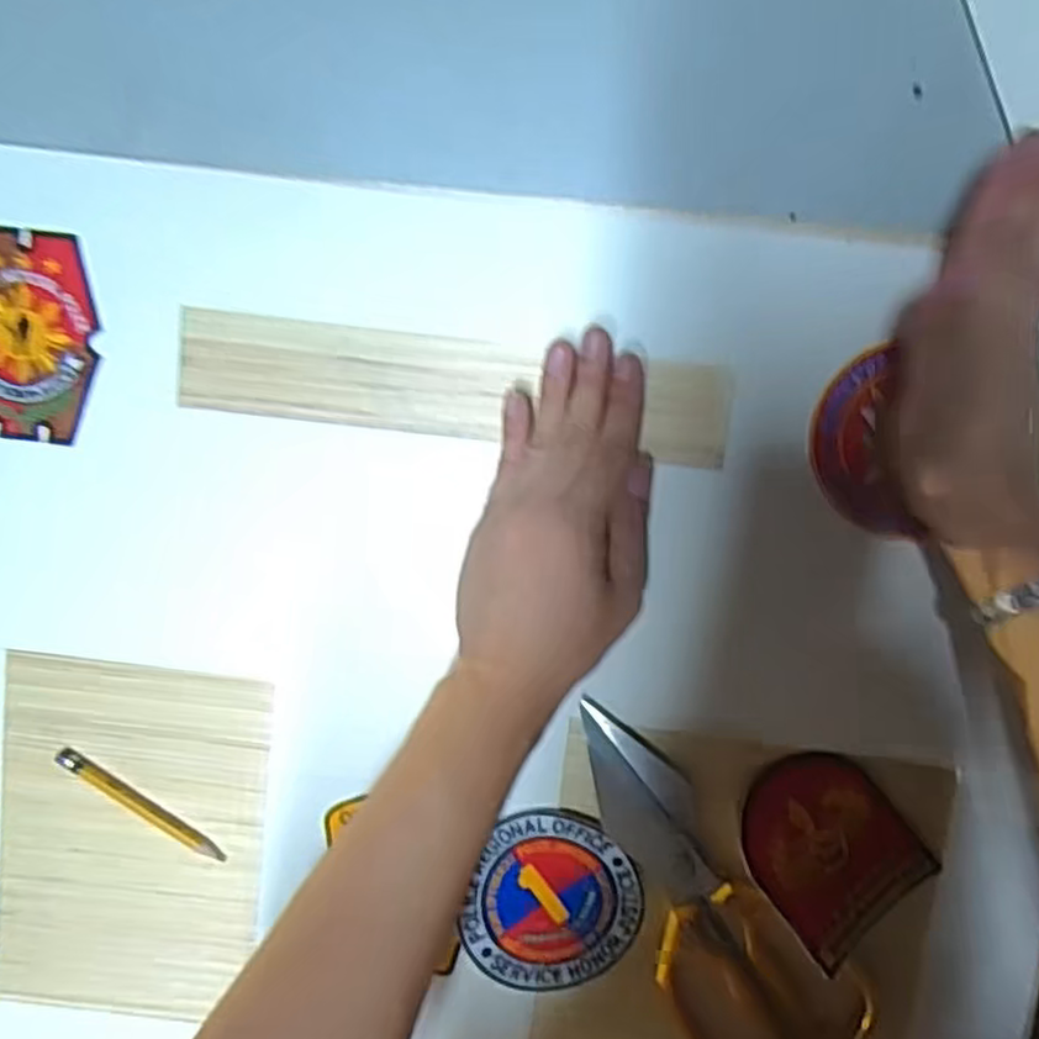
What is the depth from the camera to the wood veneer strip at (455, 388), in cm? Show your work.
Opposite edges: (178, 360), (728, 419)
Physical size across the line of sight ≈ 27.1 cm
Size in pixels = √((728 - 178)² + (419 - 360)²) = 553 px
Focal length ≈ 840 px
Distance = focal length × physical size / size in pixels = 840 × 27.1 / 553 = 41.2 cm
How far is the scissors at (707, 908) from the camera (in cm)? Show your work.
Opposite edges: (580, 704), (870, 1033)
Physical size across the line of sight ≈ 22.3 cm
Size in pixels = √((870 - 580)² + (1033 - 704)²) = 439 px
Distance = focal length × physical size / size in pixels = 840 × 22.3 / 439 = 42.7 cm
